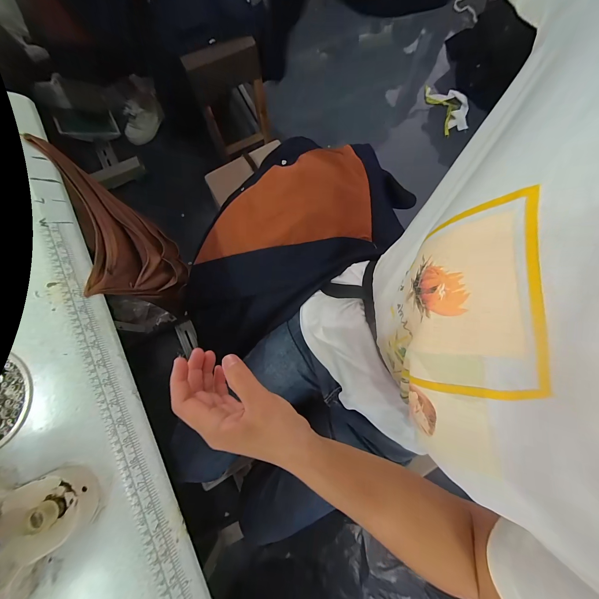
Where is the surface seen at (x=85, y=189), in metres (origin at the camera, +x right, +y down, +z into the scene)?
(-0.375, -0.193, 0.455)

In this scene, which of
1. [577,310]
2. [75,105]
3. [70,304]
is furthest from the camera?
[75,105]

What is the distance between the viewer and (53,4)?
0.792 m

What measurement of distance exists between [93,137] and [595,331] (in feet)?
5.424

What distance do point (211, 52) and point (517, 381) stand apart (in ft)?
3.527

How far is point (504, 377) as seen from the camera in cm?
14.4

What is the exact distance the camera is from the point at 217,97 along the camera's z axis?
1061 mm

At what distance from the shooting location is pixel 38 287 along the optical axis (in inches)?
13.06

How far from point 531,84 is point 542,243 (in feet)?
0.389

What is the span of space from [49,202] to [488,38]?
1.693 metres

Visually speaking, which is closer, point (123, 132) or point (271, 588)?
point (271, 588)

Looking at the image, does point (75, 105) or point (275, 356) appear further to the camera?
point (75, 105)

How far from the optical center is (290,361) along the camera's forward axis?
0.453 metres

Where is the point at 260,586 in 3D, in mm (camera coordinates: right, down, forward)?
(-108, 808, 728)

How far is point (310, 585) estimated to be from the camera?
0.761m

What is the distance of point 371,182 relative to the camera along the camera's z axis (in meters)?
0.565

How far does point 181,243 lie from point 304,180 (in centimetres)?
103.9

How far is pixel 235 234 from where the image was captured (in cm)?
50.7

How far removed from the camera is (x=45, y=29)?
0.845 metres

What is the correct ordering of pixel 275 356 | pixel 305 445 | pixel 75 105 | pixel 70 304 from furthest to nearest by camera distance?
1. pixel 75 105
2. pixel 275 356
3. pixel 70 304
4. pixel 305 445

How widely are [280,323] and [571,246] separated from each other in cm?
40.2

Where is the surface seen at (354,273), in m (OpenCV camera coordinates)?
(0.093, -0.044, 0.438)

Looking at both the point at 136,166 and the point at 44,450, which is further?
the point at 136,166
